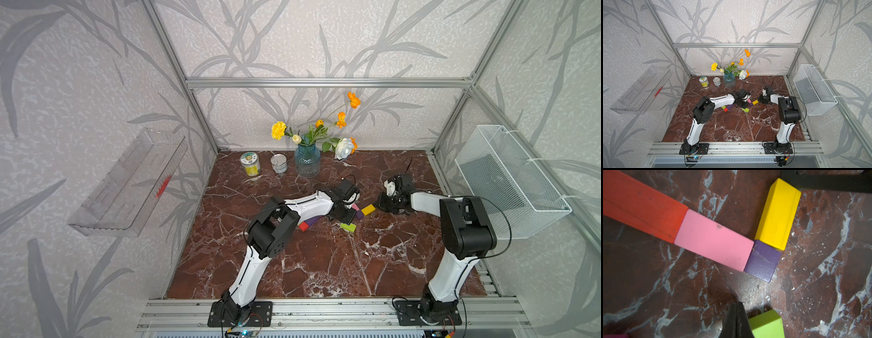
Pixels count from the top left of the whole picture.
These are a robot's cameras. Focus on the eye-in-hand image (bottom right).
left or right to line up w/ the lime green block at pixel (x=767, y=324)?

Right, that's it.

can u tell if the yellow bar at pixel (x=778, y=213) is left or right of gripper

Going by the photo, right.

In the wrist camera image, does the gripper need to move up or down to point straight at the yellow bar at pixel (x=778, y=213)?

Up, toward the yellow bar at pixel (x=778, y=213).

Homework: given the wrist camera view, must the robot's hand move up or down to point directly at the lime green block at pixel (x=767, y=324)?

Move down in the image.

